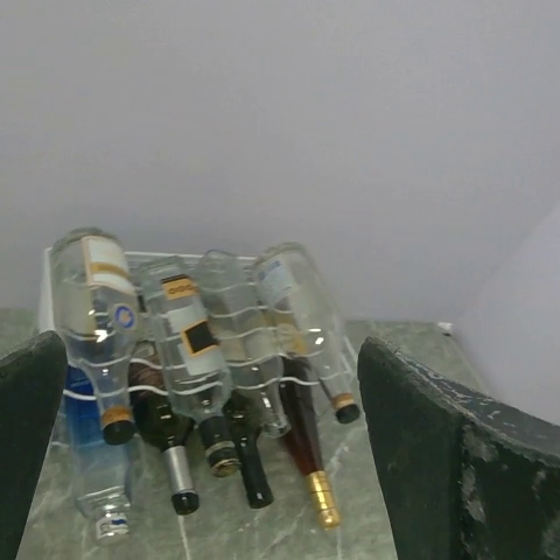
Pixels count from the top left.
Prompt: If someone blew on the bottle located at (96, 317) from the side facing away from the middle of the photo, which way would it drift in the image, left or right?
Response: right

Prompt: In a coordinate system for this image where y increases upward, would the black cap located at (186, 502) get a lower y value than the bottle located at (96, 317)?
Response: yes

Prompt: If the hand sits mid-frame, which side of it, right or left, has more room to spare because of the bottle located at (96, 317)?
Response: right

